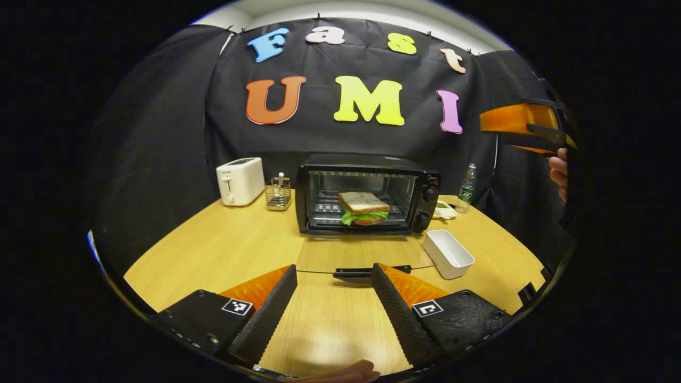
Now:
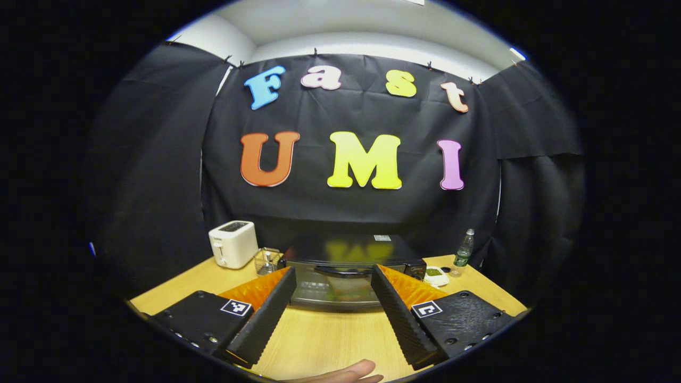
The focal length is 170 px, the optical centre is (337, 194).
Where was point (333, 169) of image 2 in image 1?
[339, 106]
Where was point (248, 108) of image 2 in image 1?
[252, 62]
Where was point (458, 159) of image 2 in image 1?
[457, 108]
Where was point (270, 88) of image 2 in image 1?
[274, 45]
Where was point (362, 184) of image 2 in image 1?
[367, 118]
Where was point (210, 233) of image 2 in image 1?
[218, 168]
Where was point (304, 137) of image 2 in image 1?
[310, 80]
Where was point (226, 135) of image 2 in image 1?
[230, 87]
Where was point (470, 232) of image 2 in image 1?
[472, 166]
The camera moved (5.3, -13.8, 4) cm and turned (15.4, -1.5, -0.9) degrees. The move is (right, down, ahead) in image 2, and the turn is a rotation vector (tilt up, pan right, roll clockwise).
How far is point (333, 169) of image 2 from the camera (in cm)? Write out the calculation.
Match in image 1: (339, 106)
Lens distortion: too large to triangulate
Estimated depth ≈ 77.6 cm
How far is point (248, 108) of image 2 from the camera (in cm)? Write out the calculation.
Match in image 1: (252, 62)
Lens distortion: too large to triangulate
Estimated depth ≈ 75.9 cm
